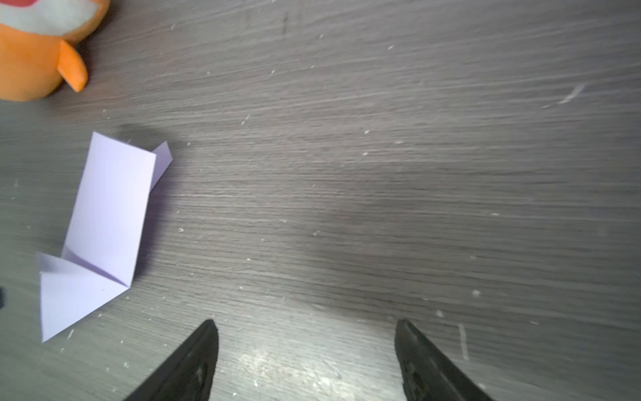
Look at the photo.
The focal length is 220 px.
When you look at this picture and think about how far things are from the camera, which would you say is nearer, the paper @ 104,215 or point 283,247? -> point 283,247
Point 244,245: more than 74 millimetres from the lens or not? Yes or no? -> Yes
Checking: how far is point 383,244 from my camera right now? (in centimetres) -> 13.8
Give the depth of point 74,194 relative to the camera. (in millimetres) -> 240
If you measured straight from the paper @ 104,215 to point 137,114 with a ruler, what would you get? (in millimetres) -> 98
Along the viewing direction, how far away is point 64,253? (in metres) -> 0.211
